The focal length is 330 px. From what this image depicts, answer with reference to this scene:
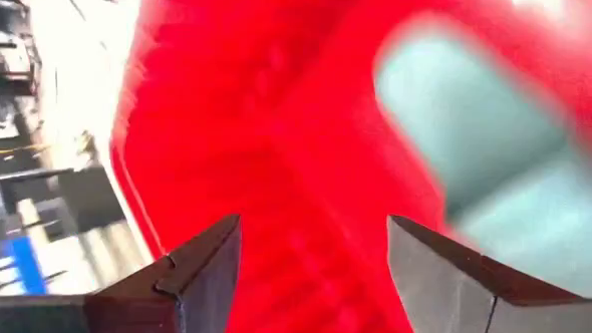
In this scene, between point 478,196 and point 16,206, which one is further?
point 16,206

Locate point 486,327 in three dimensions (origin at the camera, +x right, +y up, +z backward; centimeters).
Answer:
(3.6, -3.1, -6.1)

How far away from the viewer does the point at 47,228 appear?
3119mm

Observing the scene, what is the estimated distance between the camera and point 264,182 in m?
0.38

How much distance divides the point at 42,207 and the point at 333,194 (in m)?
3.90

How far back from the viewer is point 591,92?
216mm

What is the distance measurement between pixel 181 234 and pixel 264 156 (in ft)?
0.48

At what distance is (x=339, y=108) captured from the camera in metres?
0.35

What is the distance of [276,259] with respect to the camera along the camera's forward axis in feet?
1.08

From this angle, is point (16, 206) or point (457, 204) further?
point (16, 206)

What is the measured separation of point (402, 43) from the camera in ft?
0.96

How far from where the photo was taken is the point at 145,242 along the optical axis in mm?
281

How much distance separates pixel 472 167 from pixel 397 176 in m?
0.07

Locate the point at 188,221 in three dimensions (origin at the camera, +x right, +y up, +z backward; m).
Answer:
(-0.103, -0.052, -0.307)

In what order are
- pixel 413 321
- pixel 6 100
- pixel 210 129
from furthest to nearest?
pixel 6 100, pixel 210 129, pixel 413 321

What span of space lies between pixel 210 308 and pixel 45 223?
397.9cm

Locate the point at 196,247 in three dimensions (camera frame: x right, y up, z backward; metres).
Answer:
(-0.024, -0.020, -0.078)

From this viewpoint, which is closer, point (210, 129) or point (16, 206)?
point (210, 129)

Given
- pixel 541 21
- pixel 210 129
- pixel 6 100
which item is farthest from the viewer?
pixel 6 100

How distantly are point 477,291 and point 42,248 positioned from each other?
386.9 cm

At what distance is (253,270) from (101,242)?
362.4cm

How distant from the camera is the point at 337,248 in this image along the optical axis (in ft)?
1.20

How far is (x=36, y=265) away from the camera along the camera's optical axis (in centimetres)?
262.2
